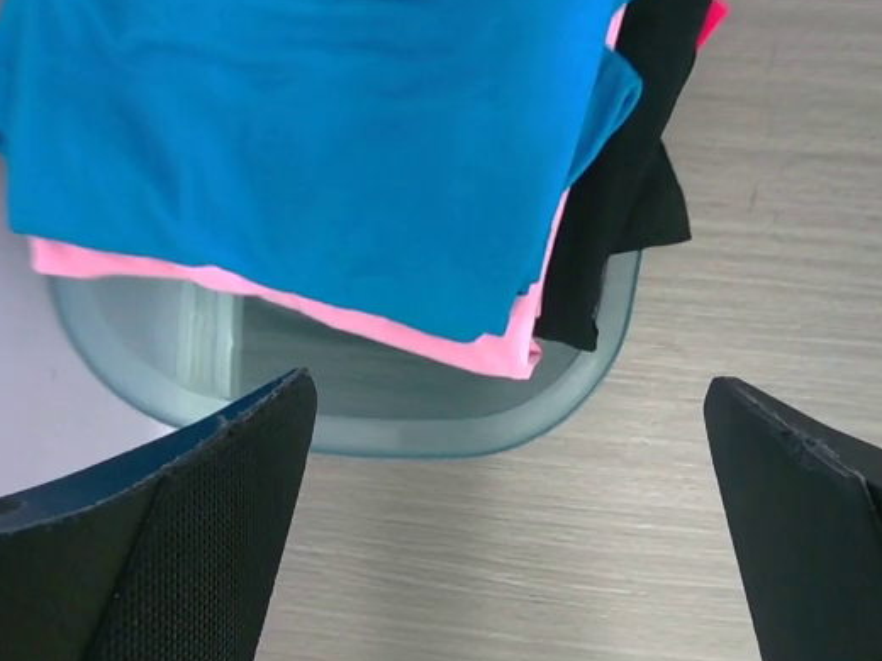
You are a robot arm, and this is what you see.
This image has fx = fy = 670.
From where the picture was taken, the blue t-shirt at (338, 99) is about 26.0 cm away.
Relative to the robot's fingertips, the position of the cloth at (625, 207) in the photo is higher.
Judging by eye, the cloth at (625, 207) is 25.4 cm from the camera.
